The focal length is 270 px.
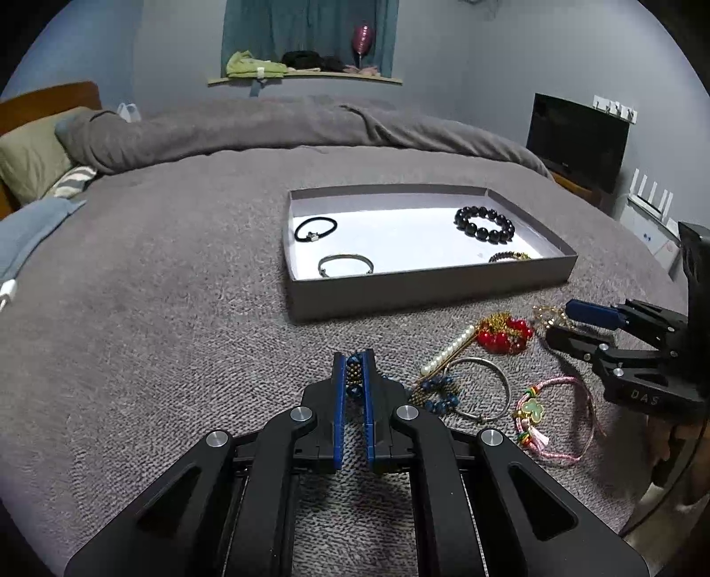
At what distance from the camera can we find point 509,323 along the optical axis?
0.609ft

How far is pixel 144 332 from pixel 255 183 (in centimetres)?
34.0

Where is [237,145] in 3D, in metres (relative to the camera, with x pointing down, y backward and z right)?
(-0.412, -0.631, -0.328)

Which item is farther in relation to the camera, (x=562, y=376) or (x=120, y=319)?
(x=120, y=319)

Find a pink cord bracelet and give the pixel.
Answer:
(557,415)

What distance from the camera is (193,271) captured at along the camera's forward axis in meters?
0.225

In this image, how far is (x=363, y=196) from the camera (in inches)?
13.02

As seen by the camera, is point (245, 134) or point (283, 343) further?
point (245, 134)

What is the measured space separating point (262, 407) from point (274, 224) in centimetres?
22.7

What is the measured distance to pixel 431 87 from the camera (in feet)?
6.182

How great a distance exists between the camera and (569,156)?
1073mm

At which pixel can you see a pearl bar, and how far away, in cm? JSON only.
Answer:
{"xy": [448, 351], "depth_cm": 16.7}

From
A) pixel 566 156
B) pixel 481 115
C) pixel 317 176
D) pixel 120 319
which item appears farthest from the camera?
pixel 481 115

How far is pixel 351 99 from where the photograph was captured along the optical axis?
108.6 centimetres

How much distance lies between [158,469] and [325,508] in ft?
0.278

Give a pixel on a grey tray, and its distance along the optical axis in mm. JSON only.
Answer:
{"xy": [426, 291], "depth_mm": 193}

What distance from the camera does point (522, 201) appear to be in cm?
45.0

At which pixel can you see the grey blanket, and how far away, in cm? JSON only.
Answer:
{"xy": [178, 311], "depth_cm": 18.4}

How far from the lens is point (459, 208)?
0.365 metres

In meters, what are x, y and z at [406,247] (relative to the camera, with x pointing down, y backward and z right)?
(-0.047, -0.274, 0.052)

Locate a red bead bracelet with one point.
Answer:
[506, 335]

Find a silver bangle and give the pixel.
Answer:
(482, 389)

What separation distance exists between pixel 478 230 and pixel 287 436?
0.305 m
